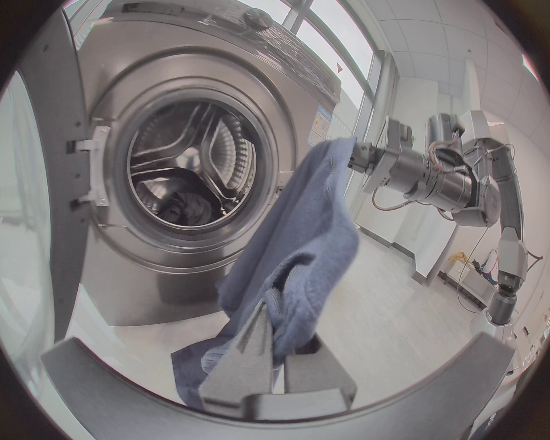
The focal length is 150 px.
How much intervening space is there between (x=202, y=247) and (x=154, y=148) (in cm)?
37.7

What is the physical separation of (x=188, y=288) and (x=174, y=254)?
0.388ft

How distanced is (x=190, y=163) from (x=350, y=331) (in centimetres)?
94.0

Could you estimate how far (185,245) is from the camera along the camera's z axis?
0.954 ft

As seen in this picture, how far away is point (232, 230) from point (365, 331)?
2.450 feet

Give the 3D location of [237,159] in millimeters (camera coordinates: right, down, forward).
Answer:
(-151, -242, 564)

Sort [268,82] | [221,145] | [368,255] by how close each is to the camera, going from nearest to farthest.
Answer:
[268,82] < [221,145] < [368,255]

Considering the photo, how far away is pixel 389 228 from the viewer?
1914 millimetres

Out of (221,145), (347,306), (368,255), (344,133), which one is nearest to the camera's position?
(221,145)

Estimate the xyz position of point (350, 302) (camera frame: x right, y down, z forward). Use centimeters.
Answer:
(41.7, 45.8, 69.5)

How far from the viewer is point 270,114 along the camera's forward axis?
27.0cm

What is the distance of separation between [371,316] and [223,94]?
41.00 inches

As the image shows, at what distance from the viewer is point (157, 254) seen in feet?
0.861

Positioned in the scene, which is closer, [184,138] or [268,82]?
[268,82]

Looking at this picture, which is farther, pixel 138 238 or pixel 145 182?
pixel 145 182

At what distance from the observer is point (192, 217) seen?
36.2 cm

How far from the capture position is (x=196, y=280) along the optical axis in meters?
0.341

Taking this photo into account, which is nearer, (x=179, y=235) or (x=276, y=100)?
(x=276, y=100)

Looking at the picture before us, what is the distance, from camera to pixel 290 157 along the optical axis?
0.348m

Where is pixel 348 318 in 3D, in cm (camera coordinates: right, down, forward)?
(35.7, 48.0, 58.9)

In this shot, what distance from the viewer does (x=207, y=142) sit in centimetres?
46.0

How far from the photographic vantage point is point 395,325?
567 millimetres

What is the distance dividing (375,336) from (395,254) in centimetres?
174.6
